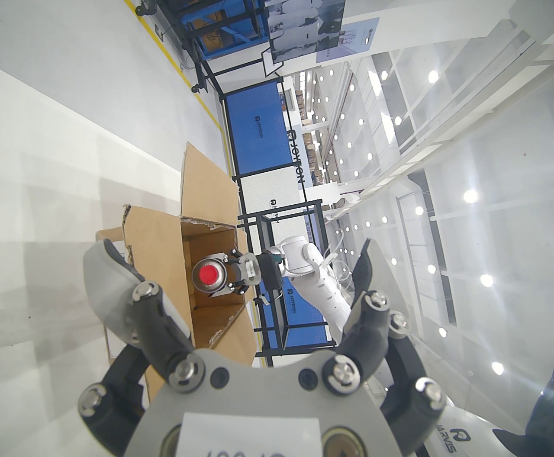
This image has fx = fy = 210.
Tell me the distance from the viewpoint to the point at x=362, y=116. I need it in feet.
It's 15.9 ft away.
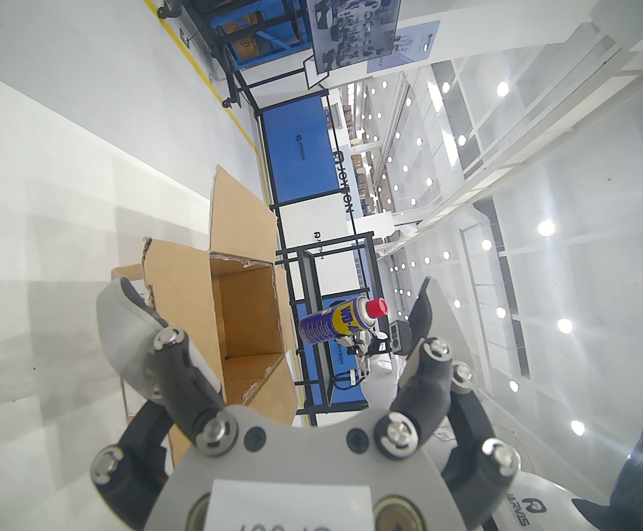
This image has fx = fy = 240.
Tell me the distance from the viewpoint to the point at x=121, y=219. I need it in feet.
It's 1.2 ft away.
